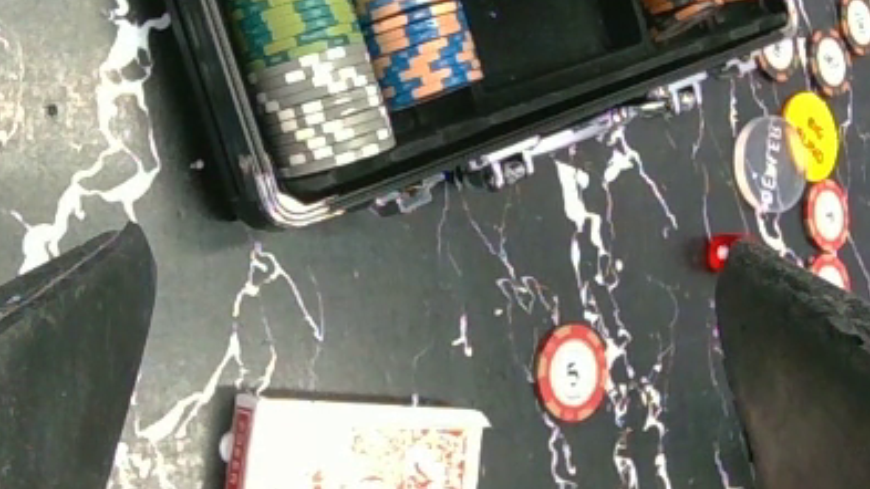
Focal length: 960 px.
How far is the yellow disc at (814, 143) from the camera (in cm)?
52.9
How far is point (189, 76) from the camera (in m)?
0.303
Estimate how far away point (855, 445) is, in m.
0.098
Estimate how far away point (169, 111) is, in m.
0.311
